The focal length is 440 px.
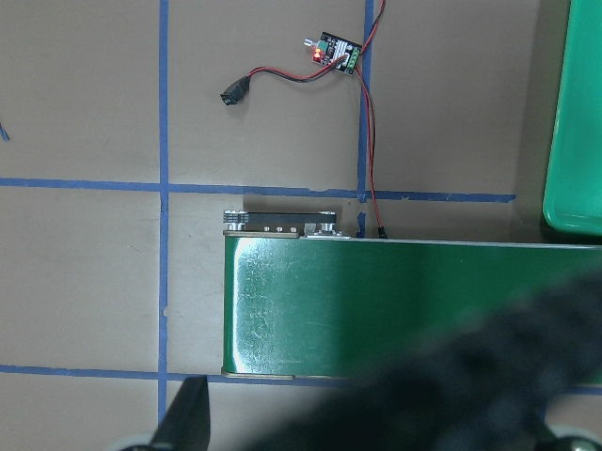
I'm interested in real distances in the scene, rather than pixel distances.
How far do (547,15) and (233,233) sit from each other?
43.9 cm

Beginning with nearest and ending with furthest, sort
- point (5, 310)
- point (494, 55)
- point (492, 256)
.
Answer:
point (492, 256)
point (494, 55)
point (5, 310)

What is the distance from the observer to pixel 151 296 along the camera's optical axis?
0.541 metres

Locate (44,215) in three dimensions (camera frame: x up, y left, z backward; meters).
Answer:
(0.014, 0.318, -0.534)

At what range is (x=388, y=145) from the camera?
52.0 cm

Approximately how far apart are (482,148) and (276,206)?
0.255m

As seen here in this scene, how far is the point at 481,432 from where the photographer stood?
0.137m

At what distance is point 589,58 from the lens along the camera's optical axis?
50.3 centimetres

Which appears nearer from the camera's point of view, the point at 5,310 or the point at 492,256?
the point at 492,256

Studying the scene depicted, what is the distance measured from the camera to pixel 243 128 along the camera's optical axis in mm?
520

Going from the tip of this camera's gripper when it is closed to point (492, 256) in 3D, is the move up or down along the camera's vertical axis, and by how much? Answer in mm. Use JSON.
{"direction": "up", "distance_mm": 27}

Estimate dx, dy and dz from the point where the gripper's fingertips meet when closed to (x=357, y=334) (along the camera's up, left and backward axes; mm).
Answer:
(-57, -46, -308)

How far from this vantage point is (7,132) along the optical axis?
0.526 metres

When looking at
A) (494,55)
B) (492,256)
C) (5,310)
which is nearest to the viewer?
(492,256)

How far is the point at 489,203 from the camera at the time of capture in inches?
20.65

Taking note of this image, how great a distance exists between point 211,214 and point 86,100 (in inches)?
7.94

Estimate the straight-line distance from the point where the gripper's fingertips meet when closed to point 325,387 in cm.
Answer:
41.6

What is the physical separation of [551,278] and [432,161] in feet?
0.598

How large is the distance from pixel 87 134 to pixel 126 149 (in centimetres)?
5.0

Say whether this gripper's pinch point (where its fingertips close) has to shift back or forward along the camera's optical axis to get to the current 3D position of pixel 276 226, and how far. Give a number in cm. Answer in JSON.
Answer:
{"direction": "forward", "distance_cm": 31.3}

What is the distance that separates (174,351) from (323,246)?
0.243 metres

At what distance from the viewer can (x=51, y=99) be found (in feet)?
1.710

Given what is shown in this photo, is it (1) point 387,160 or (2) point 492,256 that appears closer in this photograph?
(2) point 492,256

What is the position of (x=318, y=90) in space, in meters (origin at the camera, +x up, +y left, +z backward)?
(0.161, -0.017, -0.515)

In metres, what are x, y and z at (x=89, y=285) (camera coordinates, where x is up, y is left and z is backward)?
(-0.072, 0.265, -0.541)

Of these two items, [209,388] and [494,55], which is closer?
[494,55]

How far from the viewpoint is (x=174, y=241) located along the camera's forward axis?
53.4 centimetres
